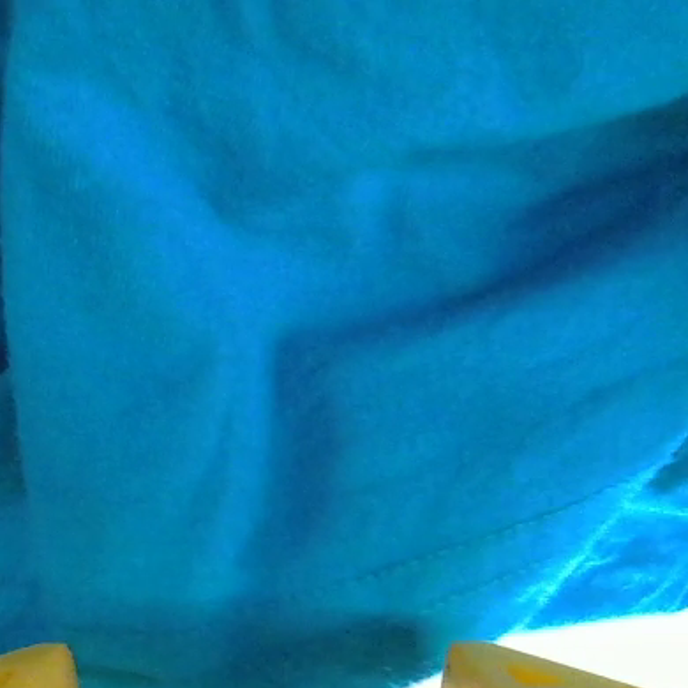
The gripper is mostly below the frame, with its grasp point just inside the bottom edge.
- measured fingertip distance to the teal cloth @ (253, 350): 0.05 m
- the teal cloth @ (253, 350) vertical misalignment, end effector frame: up by 0.04 m
